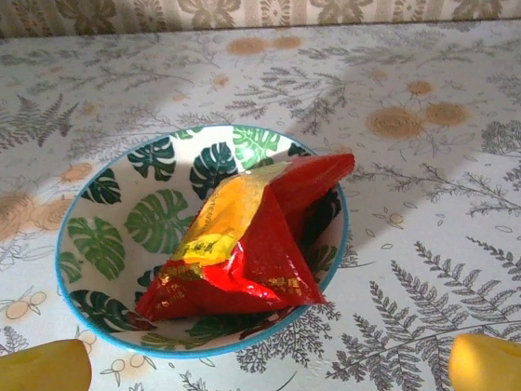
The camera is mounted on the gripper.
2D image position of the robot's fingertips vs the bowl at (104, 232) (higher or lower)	lower
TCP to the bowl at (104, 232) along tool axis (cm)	8.2
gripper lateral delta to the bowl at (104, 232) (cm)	7.6 left
